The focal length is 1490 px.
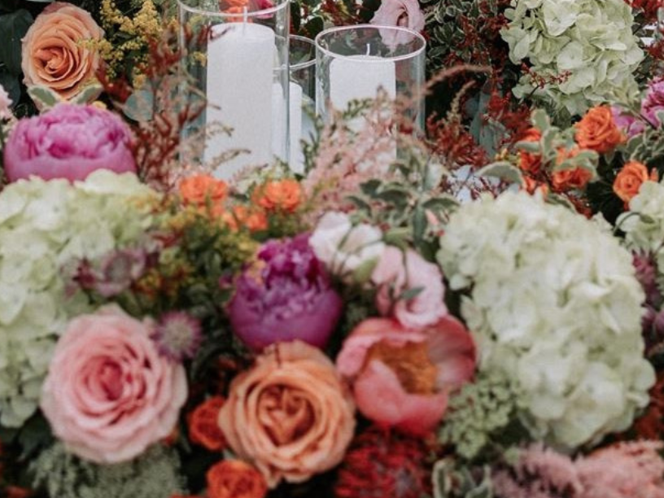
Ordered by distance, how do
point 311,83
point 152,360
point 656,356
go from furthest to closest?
point 311,83 > point 656,356 > point 152,360

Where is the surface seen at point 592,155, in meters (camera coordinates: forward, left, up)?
(1.37, -0.24, 0.09)

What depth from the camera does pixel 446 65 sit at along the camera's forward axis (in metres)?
1.90

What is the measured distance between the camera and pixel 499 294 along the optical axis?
1.09 meters

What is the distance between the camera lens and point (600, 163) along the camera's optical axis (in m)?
1.52

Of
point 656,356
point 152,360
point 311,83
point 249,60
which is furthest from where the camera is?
point 311,83

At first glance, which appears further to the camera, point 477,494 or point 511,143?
point 511,143

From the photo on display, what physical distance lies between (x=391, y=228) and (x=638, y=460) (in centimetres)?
25

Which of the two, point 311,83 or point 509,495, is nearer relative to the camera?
point 509,495

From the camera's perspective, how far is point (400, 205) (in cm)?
115

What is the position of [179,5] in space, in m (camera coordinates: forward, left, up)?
(1.52, 0.16, 0.25)

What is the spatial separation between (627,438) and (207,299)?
332mm

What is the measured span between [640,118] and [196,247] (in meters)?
0.60

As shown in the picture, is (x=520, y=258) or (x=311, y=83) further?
(x=311, y=83)

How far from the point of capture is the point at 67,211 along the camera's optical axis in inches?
43.1

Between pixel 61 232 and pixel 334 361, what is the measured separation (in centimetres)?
22

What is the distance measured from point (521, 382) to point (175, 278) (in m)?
0.26

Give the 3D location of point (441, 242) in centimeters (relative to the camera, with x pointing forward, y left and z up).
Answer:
(113, -8, 0)

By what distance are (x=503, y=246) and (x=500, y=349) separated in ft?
0.26

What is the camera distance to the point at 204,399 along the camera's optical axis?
1083 mm

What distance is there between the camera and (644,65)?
1.87 meters

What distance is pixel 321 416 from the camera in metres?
1.02

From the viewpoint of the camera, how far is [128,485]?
1030 millimetres
